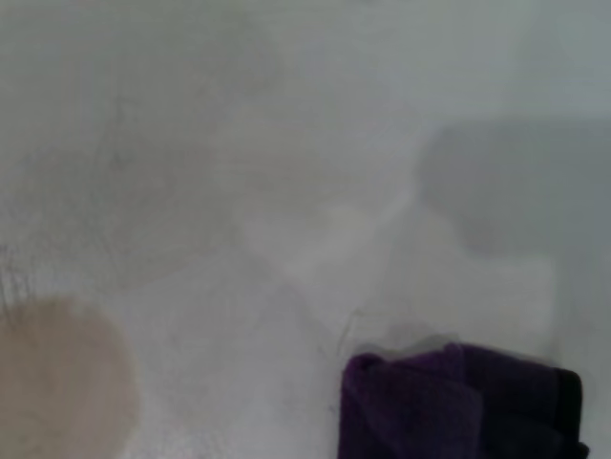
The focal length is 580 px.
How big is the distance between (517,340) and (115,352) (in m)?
0.144

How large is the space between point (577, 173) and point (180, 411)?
17.1 centimetres

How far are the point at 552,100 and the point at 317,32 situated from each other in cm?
9.4

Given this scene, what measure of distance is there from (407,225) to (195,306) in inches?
3.22

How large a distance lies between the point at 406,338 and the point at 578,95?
11.6 centimetres

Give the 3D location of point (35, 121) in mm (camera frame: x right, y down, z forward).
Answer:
(-98, -39, 207)

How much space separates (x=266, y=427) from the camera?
20.5cm

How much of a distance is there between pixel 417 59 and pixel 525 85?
0.143ft

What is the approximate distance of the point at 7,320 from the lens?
201 millimetres

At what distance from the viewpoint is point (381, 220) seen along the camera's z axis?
0.211 metres

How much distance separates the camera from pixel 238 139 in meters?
0.210

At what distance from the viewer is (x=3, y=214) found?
0.670 feet

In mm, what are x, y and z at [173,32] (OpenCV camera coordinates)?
(-51, -72, 212)

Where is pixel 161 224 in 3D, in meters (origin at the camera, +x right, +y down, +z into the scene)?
(-0.053, -0.002, 0.206)

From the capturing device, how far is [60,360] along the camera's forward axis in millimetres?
201

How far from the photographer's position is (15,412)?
0.650ft

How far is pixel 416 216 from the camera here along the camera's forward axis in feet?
0.698

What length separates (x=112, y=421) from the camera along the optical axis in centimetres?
20.0
